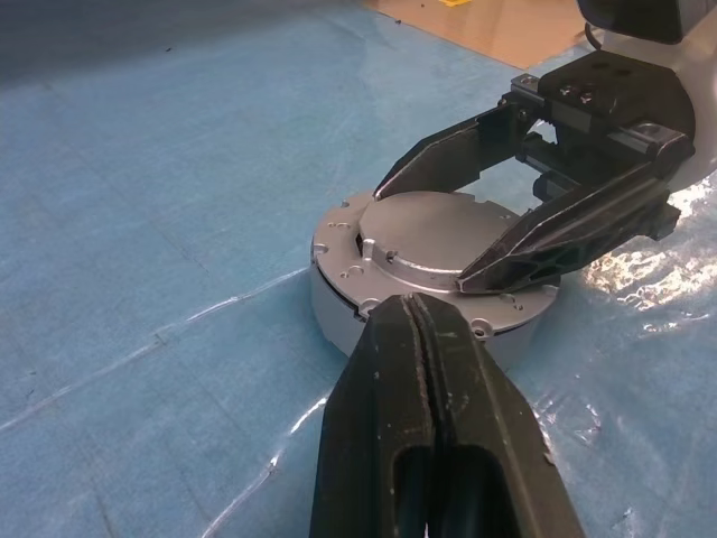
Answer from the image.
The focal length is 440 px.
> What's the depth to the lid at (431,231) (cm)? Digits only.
15.8
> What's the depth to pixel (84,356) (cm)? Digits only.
15.9
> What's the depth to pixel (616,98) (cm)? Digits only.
14.7
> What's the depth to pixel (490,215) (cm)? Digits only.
16.8
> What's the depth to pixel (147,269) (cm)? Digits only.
18.9
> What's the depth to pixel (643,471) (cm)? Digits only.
14.4
